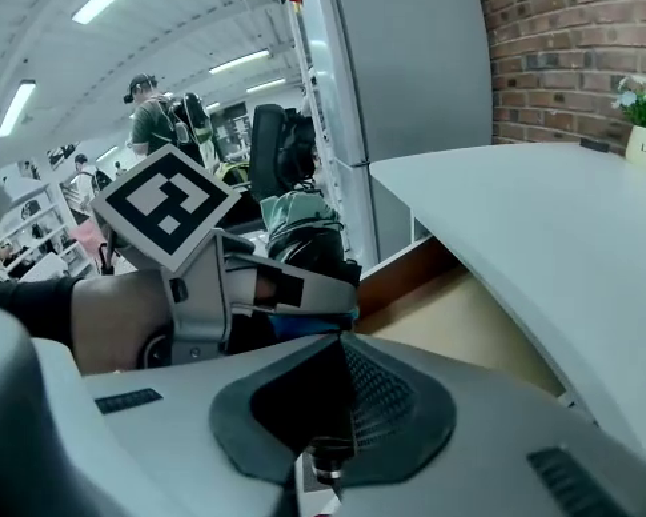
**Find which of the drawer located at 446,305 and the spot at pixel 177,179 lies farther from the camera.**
drawer located at 446,305

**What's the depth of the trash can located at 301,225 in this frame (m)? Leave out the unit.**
0.172

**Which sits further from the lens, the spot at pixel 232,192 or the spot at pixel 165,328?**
spot at pixel 232,192

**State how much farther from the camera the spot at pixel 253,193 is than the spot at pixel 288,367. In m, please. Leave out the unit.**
0.836

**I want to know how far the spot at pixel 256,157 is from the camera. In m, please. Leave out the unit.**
0.878

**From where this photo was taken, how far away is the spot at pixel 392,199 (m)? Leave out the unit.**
0.606

